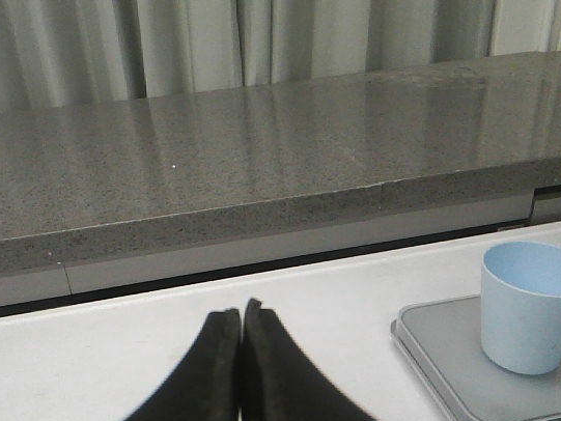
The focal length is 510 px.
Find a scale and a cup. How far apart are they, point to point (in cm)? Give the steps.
Scale: at (512, 417), depth ≈ 35.8 cm
Cup: at (526, 275), depth ≈ 40.4 cm
Gap across the image ≈ 10.1 cm
Depth gap = 40.4 − 35.8 = 4.6 cm
Straight-line distance = √(gap across the image² + depth gap²) = √(10.1² + 4.6²) = 11.1 cm
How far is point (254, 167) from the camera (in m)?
0.67
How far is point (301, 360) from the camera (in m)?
0.09
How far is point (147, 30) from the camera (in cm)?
106.7
